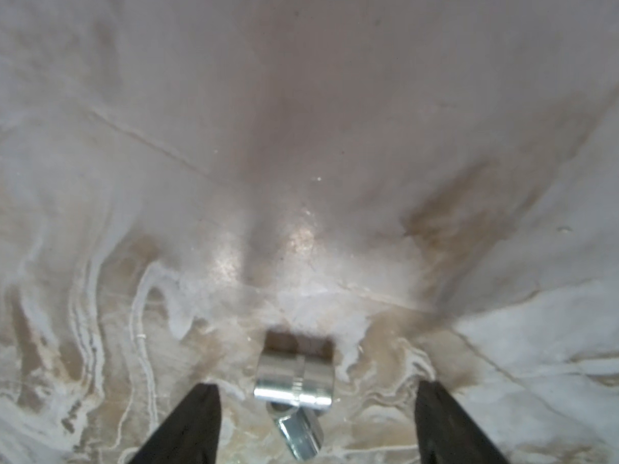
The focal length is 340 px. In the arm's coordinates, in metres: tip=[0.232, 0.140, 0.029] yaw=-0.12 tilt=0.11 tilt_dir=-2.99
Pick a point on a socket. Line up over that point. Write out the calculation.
Socket: at (296, 381)
Spot straight below the gripper: (326, 353)
Error right in the picture ≈ -0.008 m
Error up in the picture ≈ -0.005 m
Picture right, in the arm's axes = (cos(yaw), sin(yaw)) = (cos(-0.12), sin(-0.12)) = (0.993, -0.120)
Picture up, in the arm's axes = (-sin(yaw), cos(yaw)) = (0.120, 0.993)
Move = error right × picture right + error up × picture up = -0.008 × (0.993, -0.120) + (-0.005) × (0.120, 0.993) = (-0.009, -0.004) m
Goal = tip + move = (0.232, 0.140) + (-0.009, -0.004) = (0.223, 0.136) m
Length of the move = √((-0.009)² + (-0.004)²) = 0.010 m
Lined up already (within 0.02 m)? 0.010 < 0.02, so yes
